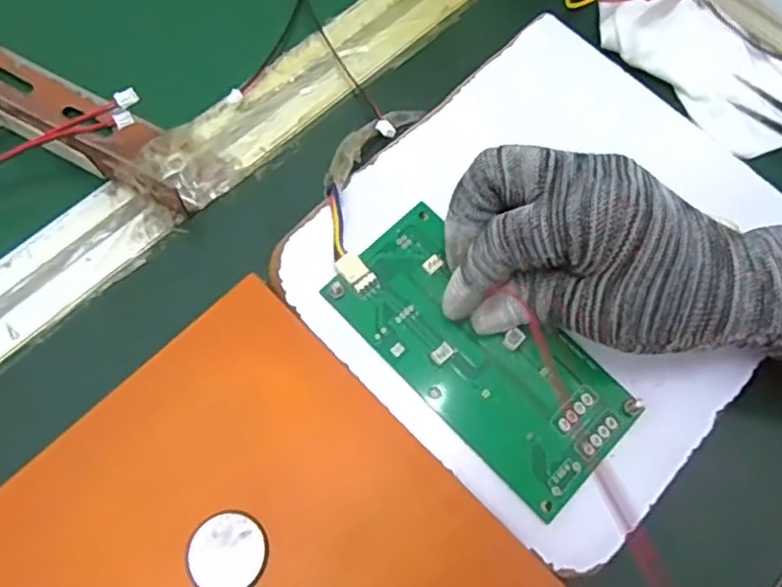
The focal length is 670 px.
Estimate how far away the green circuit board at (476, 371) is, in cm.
29.2
